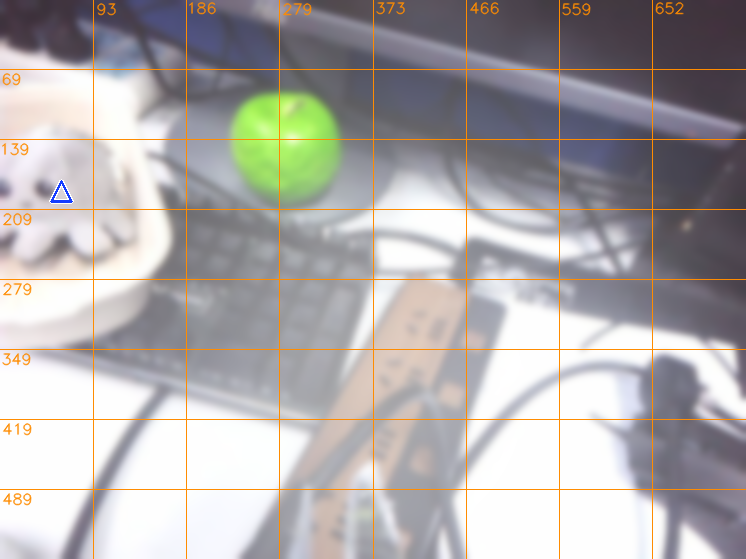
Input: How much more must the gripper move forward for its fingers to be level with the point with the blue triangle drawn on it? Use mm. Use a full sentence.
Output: To be level with the point with the blue triangle drawn on it, the gripper must still advance 203 mm.
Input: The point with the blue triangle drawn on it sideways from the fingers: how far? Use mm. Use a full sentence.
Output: For the fingers to line up with the point with the blue triangle drawn on it, the hand should shift 167 mm to the left.
